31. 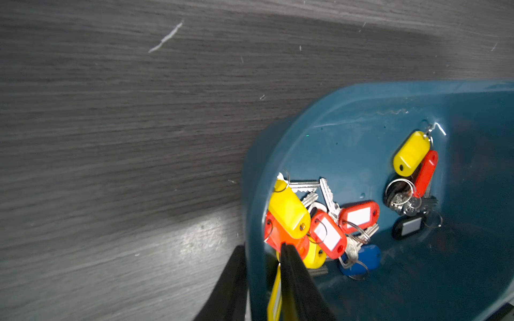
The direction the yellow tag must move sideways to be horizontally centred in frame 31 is left.
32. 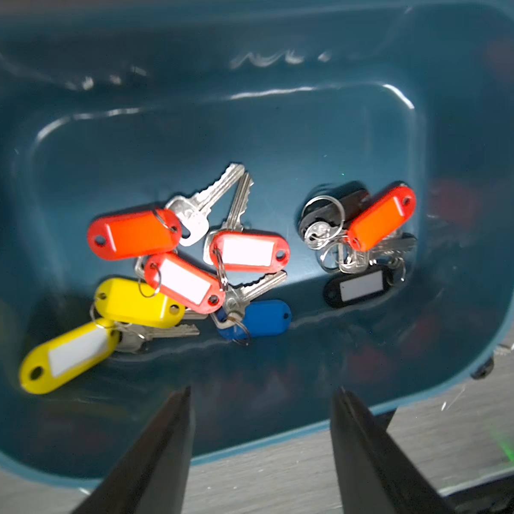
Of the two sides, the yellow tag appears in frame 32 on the left.
